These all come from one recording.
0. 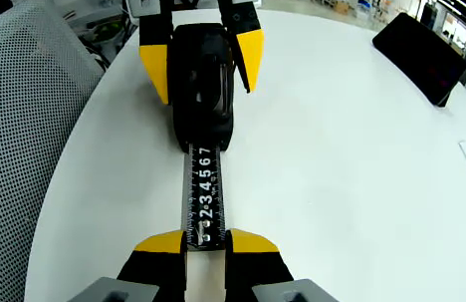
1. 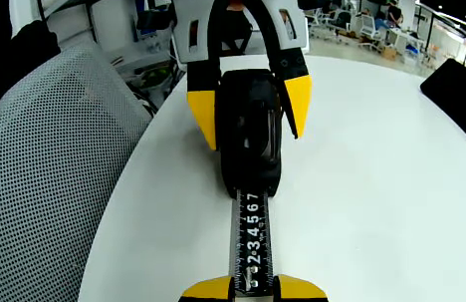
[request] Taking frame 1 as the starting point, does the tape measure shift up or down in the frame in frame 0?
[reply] up
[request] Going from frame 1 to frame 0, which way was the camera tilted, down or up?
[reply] down
